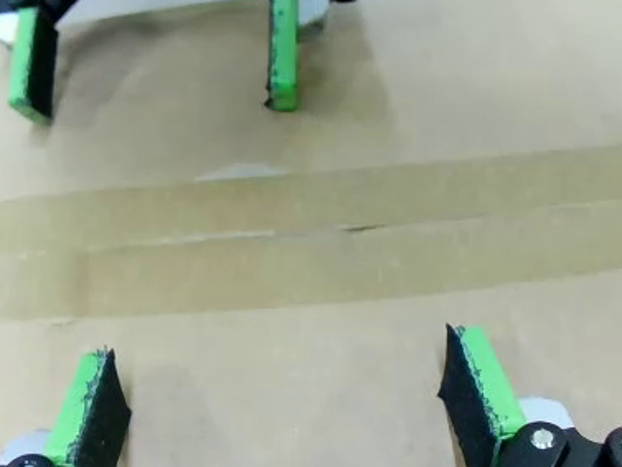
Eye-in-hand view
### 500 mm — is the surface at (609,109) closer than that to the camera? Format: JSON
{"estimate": true}

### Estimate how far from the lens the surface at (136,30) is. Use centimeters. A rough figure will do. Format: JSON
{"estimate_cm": 25}

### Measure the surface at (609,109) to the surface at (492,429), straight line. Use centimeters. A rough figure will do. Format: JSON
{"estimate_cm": 15}

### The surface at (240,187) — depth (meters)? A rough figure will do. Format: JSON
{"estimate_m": 0.20}

